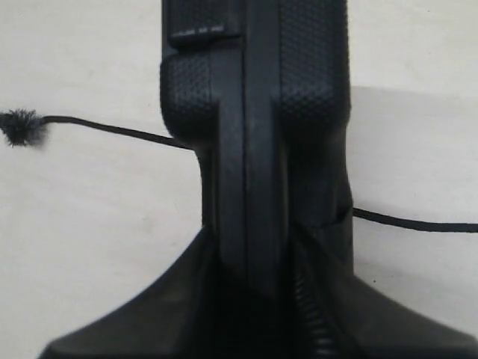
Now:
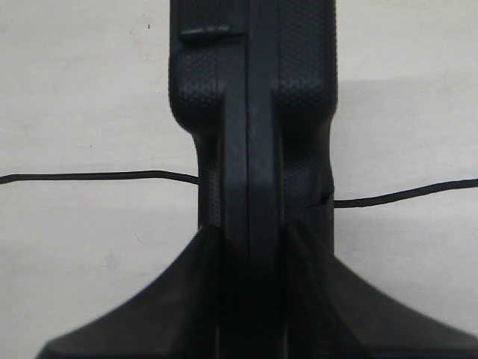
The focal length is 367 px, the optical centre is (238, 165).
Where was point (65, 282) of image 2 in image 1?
[100, 232]
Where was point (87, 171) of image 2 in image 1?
[140, 131]
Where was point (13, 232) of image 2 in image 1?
[62, 174]
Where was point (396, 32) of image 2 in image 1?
out of view
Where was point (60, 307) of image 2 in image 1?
[91, 255]
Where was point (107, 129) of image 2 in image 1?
hidden
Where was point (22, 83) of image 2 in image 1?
[94, 29]
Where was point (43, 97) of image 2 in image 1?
[112, 48]
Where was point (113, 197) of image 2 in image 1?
[159, 162]
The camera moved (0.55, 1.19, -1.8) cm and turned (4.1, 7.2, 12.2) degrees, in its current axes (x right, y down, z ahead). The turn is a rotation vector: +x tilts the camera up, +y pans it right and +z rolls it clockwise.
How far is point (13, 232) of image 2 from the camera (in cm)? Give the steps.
Match in image 1: (62, 174)
Lens distortion: small
Without the rotation = (62, 174) rotated by (-4.1, -7.2, -12.2) degrees = (9, 247)
Disparity in y = 247 - 232 = 15 px
Pixels from centre = 247 - 165 = 82 px
Depth = (focal length × move down - pixels from centre × move ahead) / disparity = (367 × 1.19 - 82 × (-1.8)) / 15 = (436.73 - (-147.6)) / 15 = 584.33 / 15 = 39.0 cm
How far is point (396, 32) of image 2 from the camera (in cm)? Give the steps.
Match in image 1: out of view, so can't triangulate
Depth by eye ≈ 32.3 cm
